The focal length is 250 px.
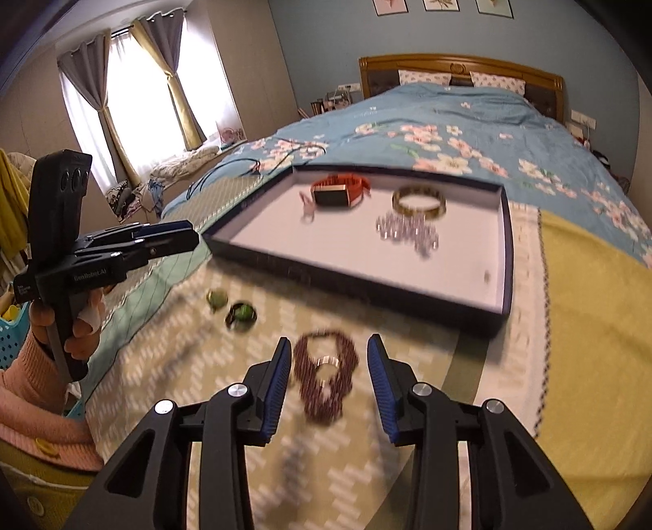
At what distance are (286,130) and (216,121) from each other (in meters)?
1.721

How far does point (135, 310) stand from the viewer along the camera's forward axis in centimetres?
24.4

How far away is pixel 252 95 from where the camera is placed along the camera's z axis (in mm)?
1969

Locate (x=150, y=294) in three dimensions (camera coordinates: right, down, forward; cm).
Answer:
(-22.4, 1.5, 25.9)

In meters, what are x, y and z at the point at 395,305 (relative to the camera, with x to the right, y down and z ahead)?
(0.048, 0.016, 0.170)

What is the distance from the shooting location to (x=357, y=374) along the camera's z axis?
15.1 cm

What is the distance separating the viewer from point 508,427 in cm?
5.2

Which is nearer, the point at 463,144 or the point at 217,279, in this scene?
the point at 217,279

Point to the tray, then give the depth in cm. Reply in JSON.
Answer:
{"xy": [505, 245], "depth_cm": 17.4}

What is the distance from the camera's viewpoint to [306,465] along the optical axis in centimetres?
11.6

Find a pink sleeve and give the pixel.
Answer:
(36, 367)

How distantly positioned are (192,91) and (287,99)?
1.114 m

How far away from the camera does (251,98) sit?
6.461 feet

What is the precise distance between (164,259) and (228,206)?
13.8 centimetres

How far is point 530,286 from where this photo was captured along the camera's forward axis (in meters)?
0.161

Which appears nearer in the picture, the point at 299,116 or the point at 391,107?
the point at 391,107

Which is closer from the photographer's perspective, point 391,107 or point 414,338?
point 414,338

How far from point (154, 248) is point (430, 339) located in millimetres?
209

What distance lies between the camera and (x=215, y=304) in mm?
216

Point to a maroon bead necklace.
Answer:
(326, 375)
